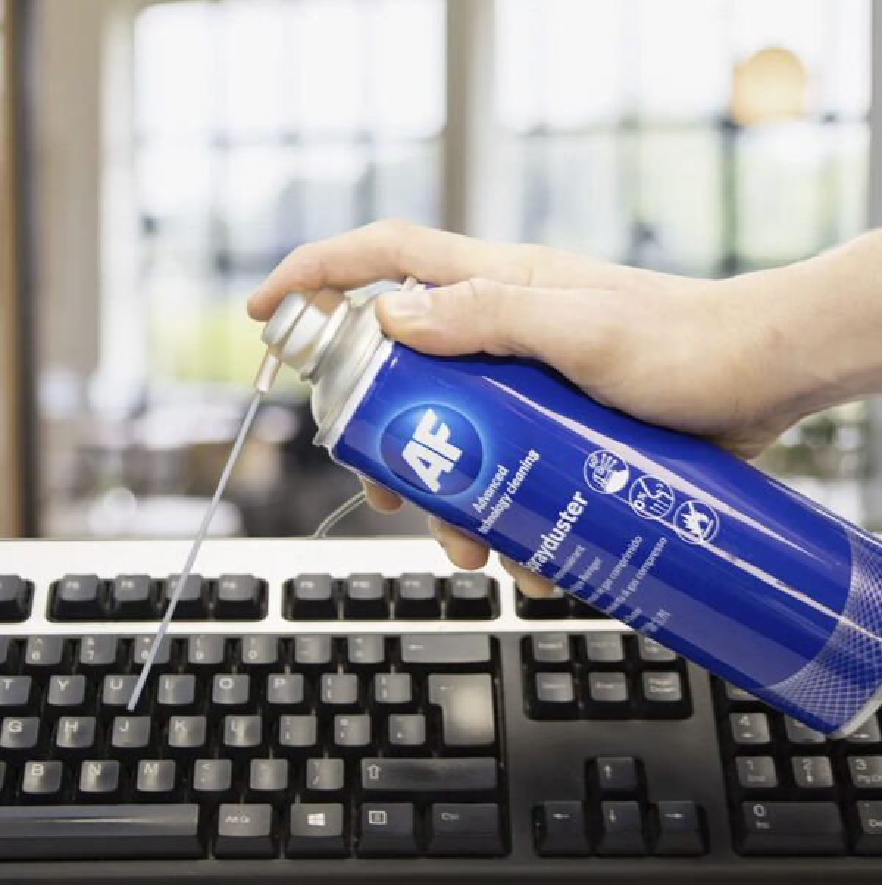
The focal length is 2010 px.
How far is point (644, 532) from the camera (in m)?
0.645
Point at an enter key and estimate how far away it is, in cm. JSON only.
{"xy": [465, 707], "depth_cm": 69.2}
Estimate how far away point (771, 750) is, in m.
0.682
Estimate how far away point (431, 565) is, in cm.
73.9
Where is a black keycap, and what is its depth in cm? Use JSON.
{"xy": [428, 775], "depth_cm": 66.8}
